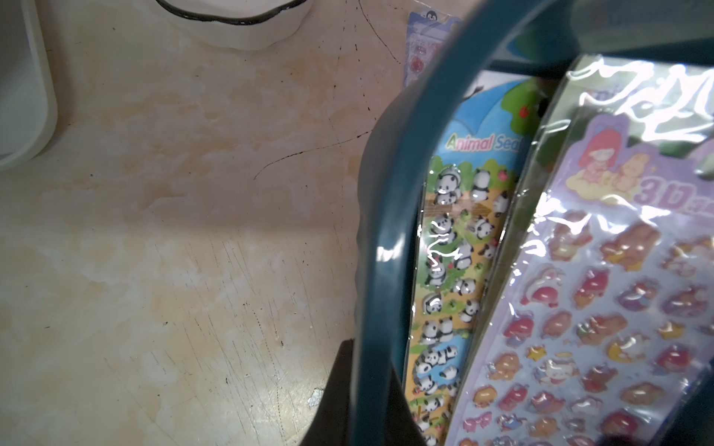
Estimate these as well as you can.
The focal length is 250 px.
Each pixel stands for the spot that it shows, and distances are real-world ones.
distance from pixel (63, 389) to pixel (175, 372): 5.8 centimetres
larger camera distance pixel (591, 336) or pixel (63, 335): pixel (63, 335)
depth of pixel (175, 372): 16.5 centimetres
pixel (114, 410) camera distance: 15.7 centimetres
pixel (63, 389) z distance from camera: 15.1 centimetres
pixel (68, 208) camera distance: 15.4 centimetres
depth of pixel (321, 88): 19.4 centimetres
